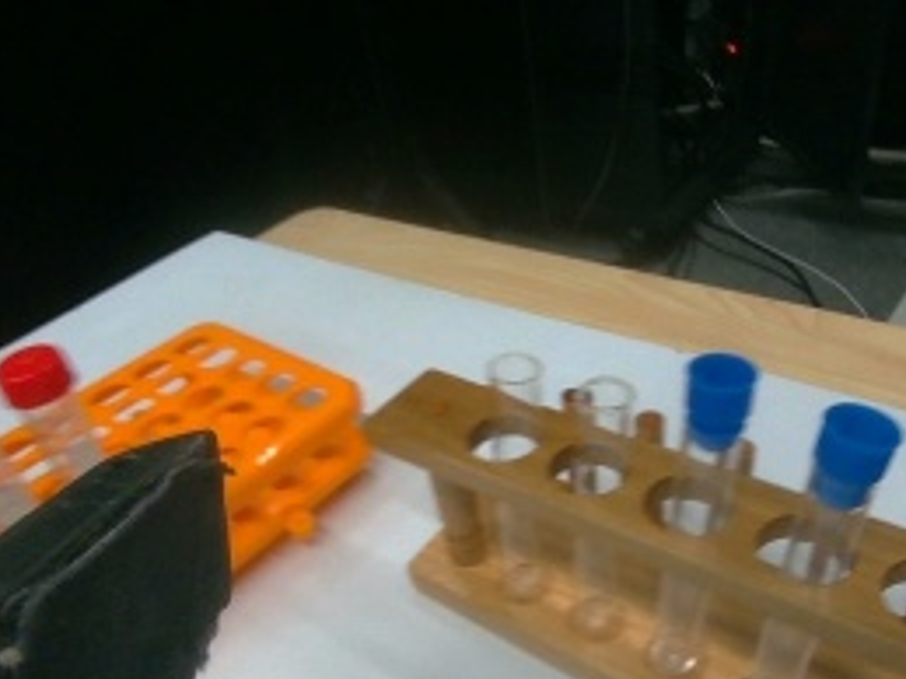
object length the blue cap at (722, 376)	0.022m
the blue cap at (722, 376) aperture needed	0.014m
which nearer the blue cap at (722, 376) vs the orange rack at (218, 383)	the blue cap
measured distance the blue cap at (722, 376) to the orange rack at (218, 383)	0.247m
